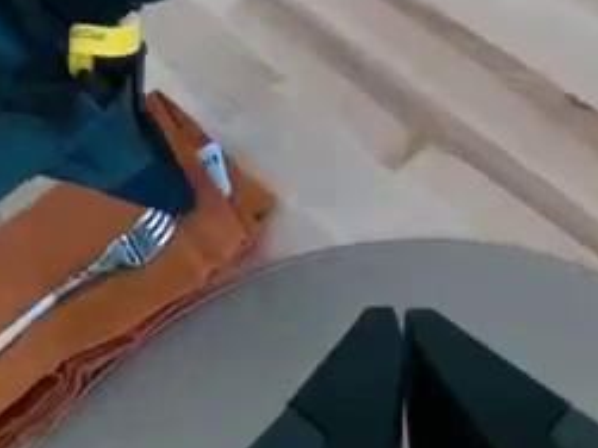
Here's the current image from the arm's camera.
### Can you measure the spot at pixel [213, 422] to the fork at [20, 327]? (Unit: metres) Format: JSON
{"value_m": 0.117}

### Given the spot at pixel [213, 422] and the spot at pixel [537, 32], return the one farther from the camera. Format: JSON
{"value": "spot at pixel [537, 32]"}

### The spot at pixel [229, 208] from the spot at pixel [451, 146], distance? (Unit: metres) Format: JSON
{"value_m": 0.112}

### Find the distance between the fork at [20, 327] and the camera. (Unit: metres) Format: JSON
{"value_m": 0.390}

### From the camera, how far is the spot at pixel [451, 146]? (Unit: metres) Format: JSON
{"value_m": 0.375}

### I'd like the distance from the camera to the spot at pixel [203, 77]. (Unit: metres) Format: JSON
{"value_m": 0.466}

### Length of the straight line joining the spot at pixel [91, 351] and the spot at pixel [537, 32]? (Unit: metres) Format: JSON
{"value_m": 0.272}

